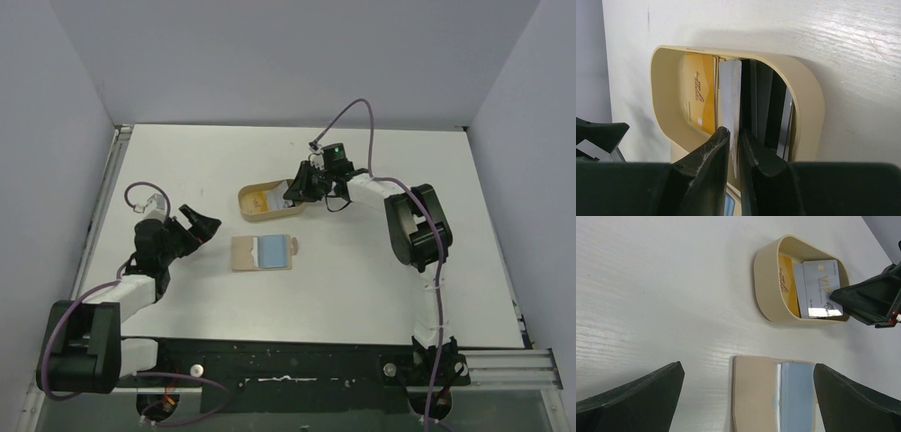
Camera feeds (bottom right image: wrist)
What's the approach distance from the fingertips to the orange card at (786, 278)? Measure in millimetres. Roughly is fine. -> Estimated 174mm.
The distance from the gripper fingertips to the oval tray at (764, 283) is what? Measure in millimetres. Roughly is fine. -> Around 132mm, I'd say.
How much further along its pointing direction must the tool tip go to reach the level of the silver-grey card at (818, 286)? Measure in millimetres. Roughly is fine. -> 192mm in the pointing direction.
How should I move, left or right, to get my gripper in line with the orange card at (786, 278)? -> Right, judging by the image.
